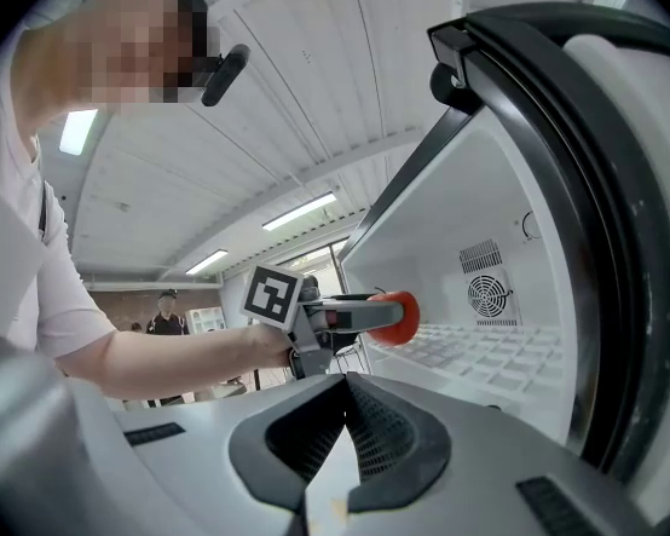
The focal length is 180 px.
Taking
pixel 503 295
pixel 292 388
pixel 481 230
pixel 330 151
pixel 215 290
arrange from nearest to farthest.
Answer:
pixel 292 388
pixel 503 295
pixel 481 230
pixel 330 151
pixel 215 290

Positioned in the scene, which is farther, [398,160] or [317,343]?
[398,160]

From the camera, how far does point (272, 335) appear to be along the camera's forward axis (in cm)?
20.7

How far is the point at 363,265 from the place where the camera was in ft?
1.365

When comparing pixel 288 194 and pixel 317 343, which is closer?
pixel 317 343

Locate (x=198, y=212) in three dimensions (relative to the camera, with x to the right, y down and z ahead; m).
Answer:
(-1.975, -0.827, 2.305)

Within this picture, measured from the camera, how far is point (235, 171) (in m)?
1.906

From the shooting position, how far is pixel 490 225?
25.0cm

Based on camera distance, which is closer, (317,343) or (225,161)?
(317,343)

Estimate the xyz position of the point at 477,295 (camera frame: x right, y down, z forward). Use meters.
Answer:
(0.271, 0.050, 0.289)

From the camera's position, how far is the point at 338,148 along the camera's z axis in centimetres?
205.1

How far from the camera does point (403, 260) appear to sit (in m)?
0.445

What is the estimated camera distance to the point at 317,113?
4.947 ft

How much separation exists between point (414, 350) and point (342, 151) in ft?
8.088

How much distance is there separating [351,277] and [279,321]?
0.806 ft

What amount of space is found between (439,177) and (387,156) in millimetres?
2782

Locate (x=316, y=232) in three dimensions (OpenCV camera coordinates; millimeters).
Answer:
(-412, -768, 3969)

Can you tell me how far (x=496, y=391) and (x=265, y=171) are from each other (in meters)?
2.580

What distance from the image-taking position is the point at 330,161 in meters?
2.190

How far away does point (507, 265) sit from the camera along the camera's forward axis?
0.230 meters

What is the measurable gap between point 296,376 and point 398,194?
0.818 ft

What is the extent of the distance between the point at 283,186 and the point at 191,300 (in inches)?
144.33

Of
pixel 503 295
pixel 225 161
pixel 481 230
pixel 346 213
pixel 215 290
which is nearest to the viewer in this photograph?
pixel 503 295
